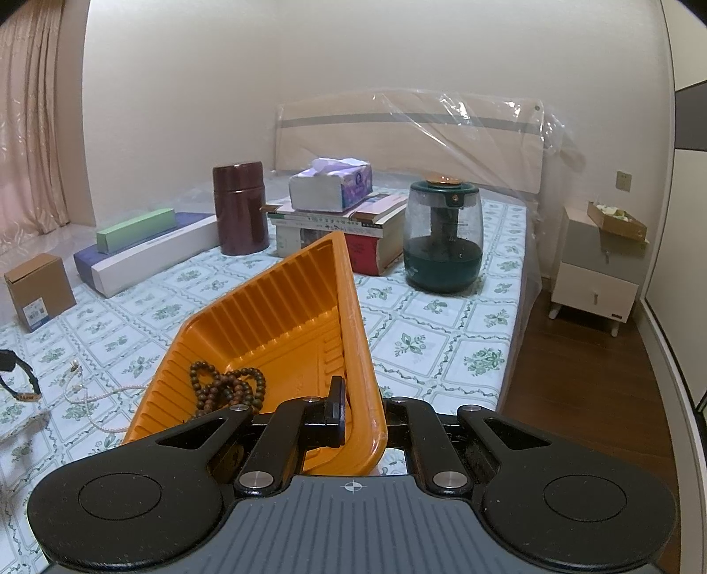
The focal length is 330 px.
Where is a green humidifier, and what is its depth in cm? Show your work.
Position in the image: (444, 233)
Endpoints: (439, 294), (448, 180)
Size in the image = √((448 - 439)² + (294 - 180)²) = 114 px
Physical size ≈ 16.3 cm
Depth = focal length · physical size / size in the image = 330 · 16.3 / 114 = 47.2 cm
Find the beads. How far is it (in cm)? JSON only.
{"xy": [230, 387], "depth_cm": 27.9}
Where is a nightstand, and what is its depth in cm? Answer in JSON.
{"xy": [597, 273], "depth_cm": 110.0}
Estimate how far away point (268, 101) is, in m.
1.70
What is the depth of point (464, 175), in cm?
142.4
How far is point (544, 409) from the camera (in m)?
0.90
